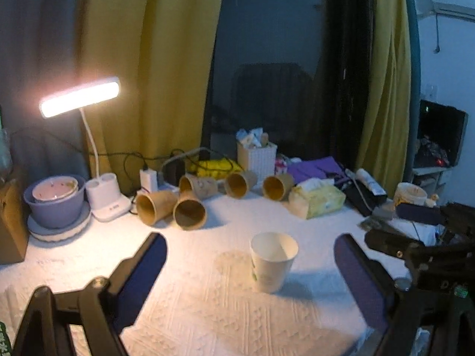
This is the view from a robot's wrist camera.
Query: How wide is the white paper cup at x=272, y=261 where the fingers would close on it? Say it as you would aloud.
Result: two inches
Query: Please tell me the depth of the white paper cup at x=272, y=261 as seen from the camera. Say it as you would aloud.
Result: twelve inches
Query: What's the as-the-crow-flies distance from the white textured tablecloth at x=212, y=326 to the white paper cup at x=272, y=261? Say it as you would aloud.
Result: five inches
